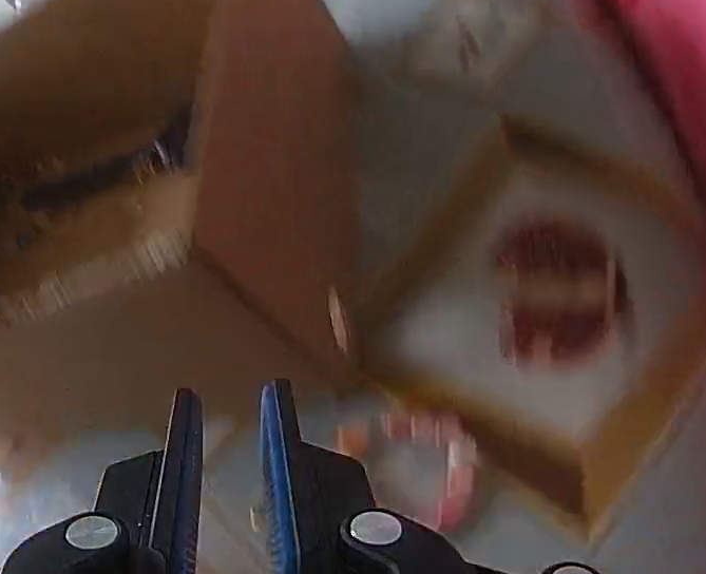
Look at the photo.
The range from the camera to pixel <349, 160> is 11.5 inches.
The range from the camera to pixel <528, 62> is 10.9 inches.
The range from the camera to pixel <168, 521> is 3.2 inches.
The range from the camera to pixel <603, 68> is 10.5 inches.
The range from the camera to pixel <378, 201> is 11.0 inches.
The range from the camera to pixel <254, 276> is 6.9 inches.
